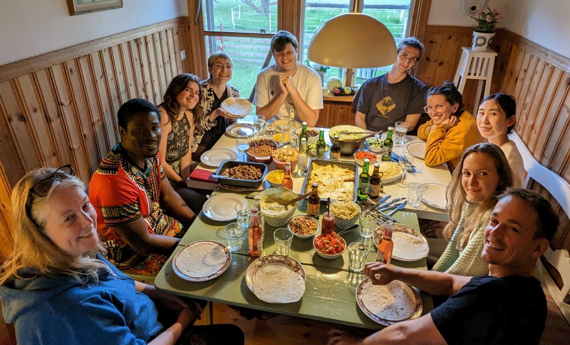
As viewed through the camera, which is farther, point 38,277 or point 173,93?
point 173,93

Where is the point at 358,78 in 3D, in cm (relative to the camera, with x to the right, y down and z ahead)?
(89, -115, 413)

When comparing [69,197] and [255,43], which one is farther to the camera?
[255,43]

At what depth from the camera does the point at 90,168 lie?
2654 mm

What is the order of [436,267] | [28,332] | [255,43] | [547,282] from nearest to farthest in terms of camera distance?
[28,332] → [436,267] → [547,282] → [255,43]

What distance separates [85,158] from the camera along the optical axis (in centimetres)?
259

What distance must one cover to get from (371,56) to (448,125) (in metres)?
1.09

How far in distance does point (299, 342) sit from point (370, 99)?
232 centimetres

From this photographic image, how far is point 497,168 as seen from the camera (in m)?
1.57

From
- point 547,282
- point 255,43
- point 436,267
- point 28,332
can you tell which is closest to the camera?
point 28,332

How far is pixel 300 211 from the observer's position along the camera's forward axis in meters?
1.92

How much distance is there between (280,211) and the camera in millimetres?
1770

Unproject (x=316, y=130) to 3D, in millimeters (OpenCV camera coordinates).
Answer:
(263, -346, 2814)

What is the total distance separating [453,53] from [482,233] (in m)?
2.81

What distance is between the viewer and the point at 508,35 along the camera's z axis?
3354 mm

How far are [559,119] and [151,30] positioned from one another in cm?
353

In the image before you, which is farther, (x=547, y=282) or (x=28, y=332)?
(x=547, y=282)

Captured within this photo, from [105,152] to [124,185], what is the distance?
1.36 m

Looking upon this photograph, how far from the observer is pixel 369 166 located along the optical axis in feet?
7.16

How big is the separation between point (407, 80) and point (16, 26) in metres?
2.98

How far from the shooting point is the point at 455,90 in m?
2.42

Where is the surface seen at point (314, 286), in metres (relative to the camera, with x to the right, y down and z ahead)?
(0.13, 0.49, 1.46)

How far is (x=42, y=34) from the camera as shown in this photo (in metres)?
2.14
